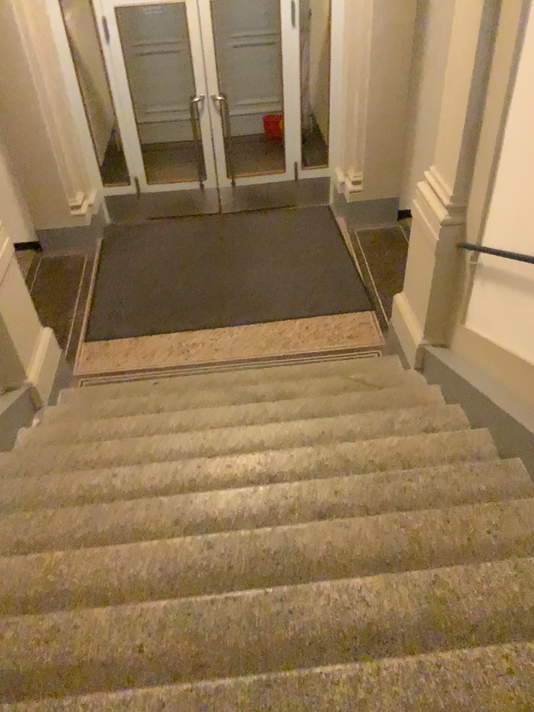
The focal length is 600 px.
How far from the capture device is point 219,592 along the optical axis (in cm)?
208

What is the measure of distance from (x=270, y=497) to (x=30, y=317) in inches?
86.0

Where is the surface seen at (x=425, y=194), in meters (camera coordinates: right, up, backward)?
(0.96, 0.93, -3.60)

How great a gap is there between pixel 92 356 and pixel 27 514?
228 centimetres

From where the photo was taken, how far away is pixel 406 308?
4.32m

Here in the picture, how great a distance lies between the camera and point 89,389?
428 cm

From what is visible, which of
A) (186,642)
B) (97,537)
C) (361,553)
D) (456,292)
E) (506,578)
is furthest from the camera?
(456,292)

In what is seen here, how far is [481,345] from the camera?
11.0ft

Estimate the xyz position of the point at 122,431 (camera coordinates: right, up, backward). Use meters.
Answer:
(-0.85, -0.49, -3.53)

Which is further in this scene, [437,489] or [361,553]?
[437,489]

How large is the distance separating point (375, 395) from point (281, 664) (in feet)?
7.25

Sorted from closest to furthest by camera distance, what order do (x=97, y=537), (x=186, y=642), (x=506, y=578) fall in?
(x=186, y=642), (x=506, y=578), (x=97, y=537)

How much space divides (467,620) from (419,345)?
2.47 metres

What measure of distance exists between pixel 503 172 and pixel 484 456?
140cm

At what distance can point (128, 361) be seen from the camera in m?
4.73

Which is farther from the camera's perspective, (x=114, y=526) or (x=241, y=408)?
(x=241, y=408)

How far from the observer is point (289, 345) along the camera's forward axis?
486 cm

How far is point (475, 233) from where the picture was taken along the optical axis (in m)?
3.26

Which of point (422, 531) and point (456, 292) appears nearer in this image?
point (422, 531)

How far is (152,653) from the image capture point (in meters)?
1.83

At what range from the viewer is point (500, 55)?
2771 millimetres

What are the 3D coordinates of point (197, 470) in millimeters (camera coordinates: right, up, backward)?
(-344, -612, -3000)

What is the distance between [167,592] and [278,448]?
46.8 inches
